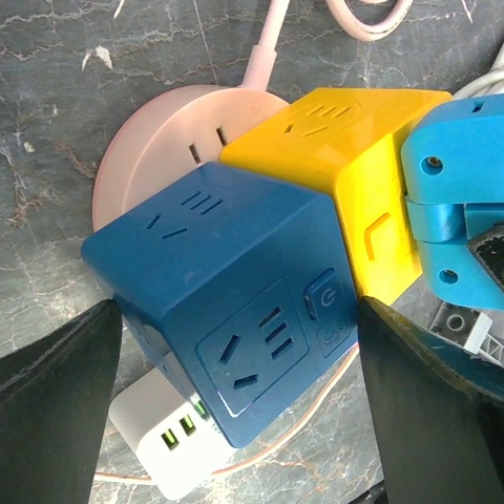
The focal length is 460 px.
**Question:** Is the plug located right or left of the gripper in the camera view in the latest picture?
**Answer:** Left.

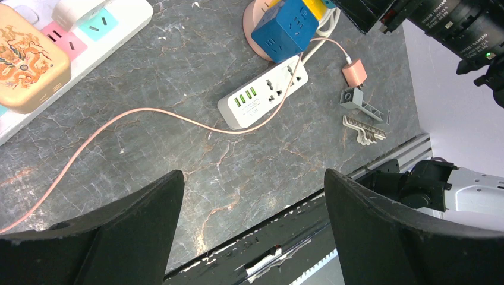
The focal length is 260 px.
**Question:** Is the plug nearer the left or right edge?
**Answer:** Right.

